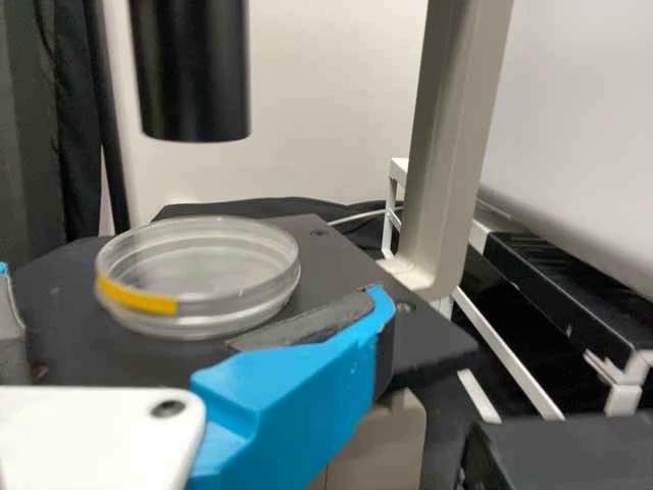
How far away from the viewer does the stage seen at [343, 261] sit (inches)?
10.1 in
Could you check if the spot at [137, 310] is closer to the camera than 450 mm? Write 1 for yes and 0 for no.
1
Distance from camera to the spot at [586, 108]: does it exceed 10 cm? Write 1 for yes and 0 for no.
1
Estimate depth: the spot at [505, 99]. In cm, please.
34.5 cm
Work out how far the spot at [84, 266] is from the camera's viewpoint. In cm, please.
24.3 cm
